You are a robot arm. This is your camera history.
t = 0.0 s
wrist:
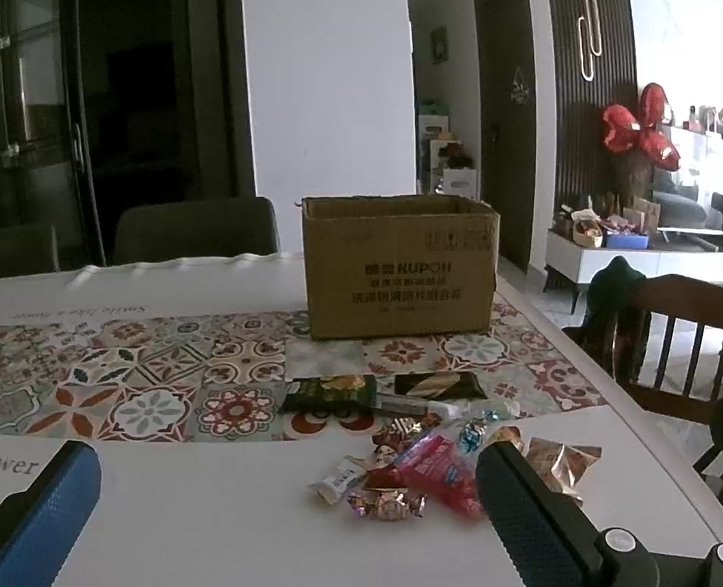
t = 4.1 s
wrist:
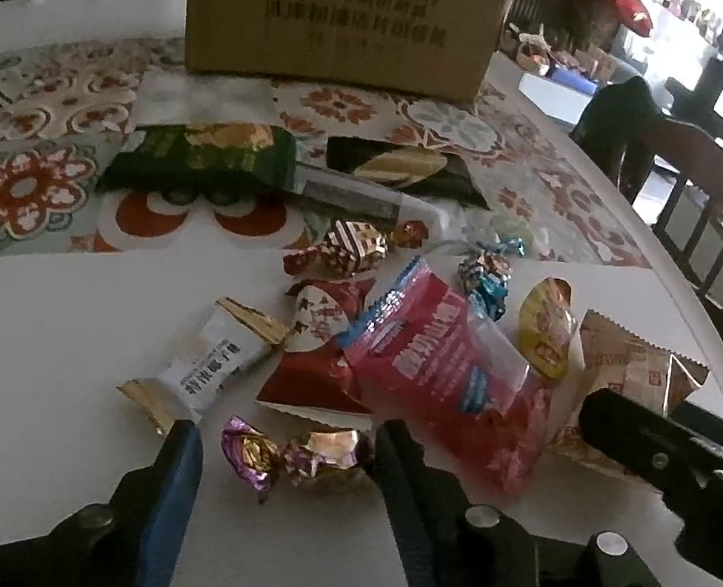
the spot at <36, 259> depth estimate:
147 millimeters.
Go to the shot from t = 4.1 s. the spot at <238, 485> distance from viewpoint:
118 millimeters.
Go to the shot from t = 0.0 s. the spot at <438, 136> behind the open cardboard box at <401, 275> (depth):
3524 millimeters.
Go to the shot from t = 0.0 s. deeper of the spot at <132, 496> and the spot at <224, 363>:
The spot at <224, 363>.
